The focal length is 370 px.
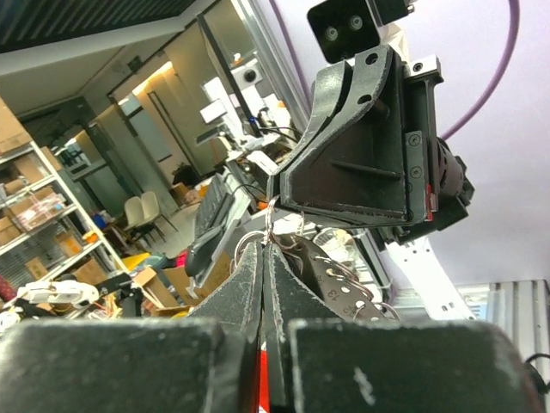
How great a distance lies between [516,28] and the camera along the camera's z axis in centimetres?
35.4

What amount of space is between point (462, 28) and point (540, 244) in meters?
0.40

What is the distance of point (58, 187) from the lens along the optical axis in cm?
334.2

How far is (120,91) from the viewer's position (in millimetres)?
5034

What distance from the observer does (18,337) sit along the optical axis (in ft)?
0.11

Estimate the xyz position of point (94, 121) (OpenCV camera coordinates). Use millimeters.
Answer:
(-2494, -1166, 5040)

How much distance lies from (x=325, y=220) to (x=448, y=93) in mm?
507

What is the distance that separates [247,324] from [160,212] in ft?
18.56

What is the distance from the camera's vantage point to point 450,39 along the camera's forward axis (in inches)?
21.84

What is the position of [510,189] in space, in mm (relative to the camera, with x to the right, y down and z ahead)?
(399, -28, 631)

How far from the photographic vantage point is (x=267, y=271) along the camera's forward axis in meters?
0.11

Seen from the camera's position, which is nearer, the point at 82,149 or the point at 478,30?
the point at 478,30

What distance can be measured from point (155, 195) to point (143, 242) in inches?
27.48

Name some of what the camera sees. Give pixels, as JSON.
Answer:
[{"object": "shoelace", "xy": [271, 225]}, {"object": "keys", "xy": [333, 286]}]

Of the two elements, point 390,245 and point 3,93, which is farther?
point 3,93

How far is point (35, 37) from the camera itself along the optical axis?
3.63m

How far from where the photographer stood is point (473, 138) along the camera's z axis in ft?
2.02

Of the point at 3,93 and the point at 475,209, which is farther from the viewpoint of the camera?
the point at 3,93
